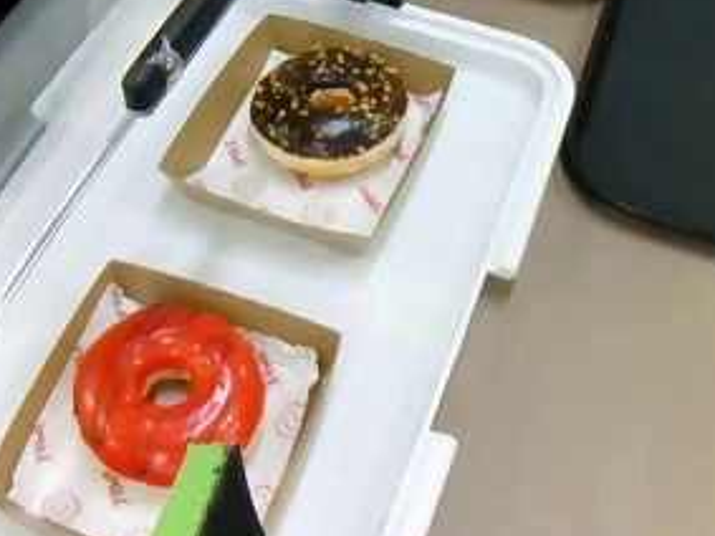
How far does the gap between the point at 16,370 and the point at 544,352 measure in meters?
0.282

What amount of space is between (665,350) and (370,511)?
187 millimetres

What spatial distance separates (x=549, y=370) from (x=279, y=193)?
18.3cm

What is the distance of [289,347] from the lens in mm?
462

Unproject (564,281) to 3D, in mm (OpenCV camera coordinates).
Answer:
(117, 9, 509)

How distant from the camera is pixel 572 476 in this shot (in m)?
0.446

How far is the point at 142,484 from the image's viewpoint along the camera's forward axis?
16.76 inches

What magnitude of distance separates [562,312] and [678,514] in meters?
0.129

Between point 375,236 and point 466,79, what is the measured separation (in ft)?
0.461

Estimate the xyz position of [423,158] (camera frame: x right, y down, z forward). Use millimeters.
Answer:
(39, -66, 545)

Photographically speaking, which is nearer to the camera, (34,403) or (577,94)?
(34,403)

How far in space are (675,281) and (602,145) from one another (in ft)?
0.349

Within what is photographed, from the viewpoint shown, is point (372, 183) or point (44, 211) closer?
point (44, 211)

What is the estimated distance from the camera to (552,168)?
55.4 cm

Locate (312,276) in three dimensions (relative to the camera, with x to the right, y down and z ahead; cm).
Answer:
(-2.5, 0.5, 50.3)

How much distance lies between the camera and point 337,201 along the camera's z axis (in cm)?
52.5

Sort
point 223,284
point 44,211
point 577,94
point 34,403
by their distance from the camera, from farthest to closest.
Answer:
point 577,94 → point 223,284 → point 34,403 → point 44,211

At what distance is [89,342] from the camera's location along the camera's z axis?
460 millimetres

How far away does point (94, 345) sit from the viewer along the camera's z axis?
44.0 centimetres

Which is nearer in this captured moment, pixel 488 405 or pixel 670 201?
pixel 488 405

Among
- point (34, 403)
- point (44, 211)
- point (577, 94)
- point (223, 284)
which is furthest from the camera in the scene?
point (577, 94)

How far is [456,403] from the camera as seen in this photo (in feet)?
1.538

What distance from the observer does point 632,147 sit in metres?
0.564
